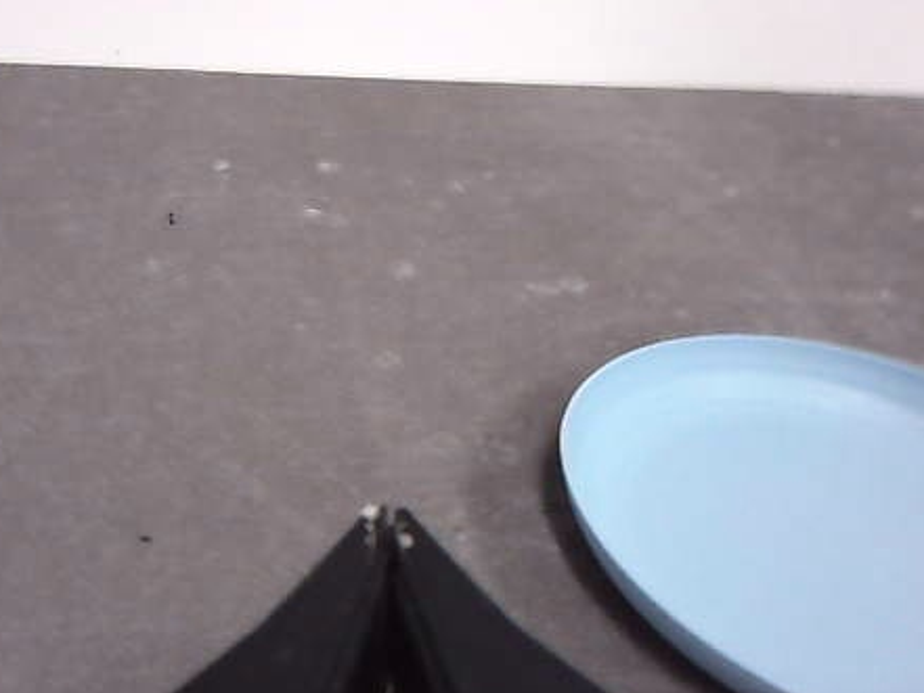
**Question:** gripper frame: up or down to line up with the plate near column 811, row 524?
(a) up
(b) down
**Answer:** (b) down

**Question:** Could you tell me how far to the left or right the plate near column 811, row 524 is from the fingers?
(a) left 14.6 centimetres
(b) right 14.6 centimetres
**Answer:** (b) right 14.6 centimetres

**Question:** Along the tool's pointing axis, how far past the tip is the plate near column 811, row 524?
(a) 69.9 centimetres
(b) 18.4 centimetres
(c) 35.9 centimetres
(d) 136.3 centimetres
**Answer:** (b) 18.4 centimetres

